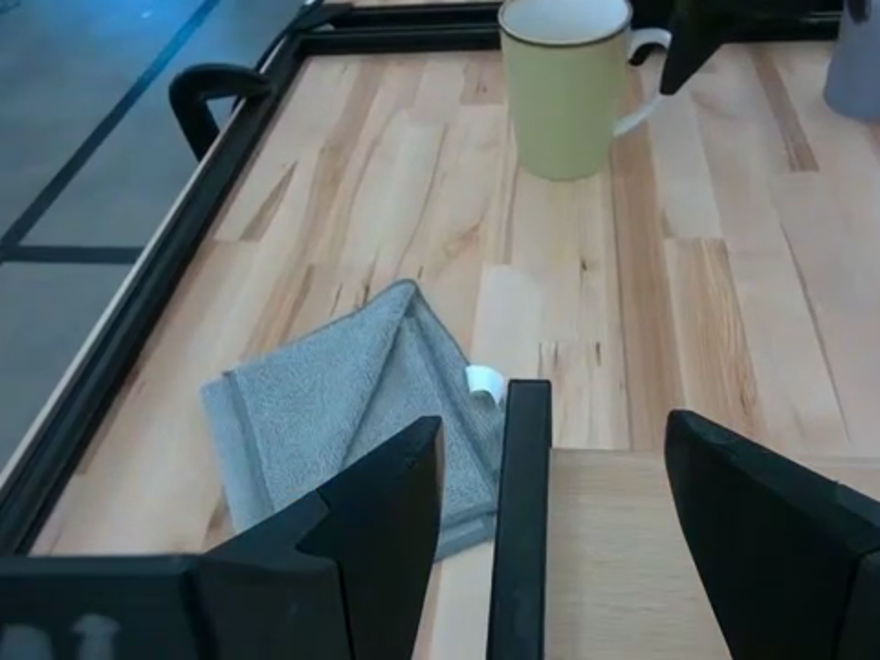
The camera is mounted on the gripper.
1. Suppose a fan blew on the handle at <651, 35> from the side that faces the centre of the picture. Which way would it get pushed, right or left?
right
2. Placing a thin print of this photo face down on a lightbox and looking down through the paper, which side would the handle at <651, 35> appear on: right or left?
left
